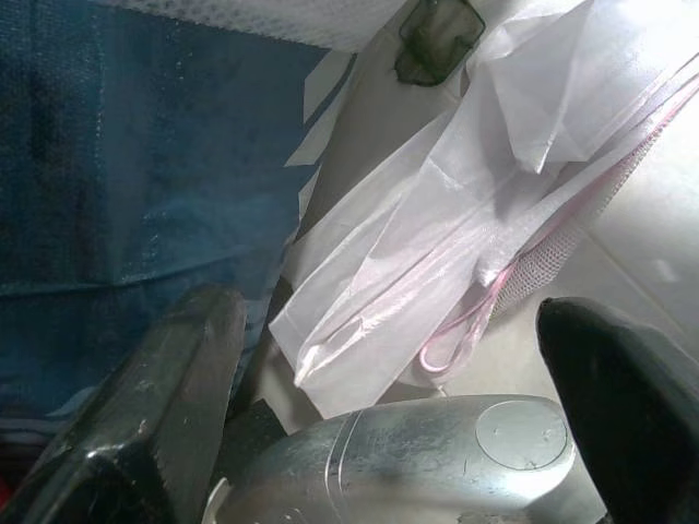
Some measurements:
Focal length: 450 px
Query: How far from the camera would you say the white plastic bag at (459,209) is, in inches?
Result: Maybe 17.2 in.
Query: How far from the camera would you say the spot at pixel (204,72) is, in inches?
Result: Maybe 12.0 in.
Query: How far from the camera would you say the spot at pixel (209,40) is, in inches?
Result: Maybe 11.4 in.
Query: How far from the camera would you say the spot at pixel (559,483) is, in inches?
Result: Maybe 9.5 in.
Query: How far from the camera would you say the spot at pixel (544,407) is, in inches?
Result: Maybe 10.8 in.
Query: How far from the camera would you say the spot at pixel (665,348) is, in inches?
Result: Maybe 2.8 in.
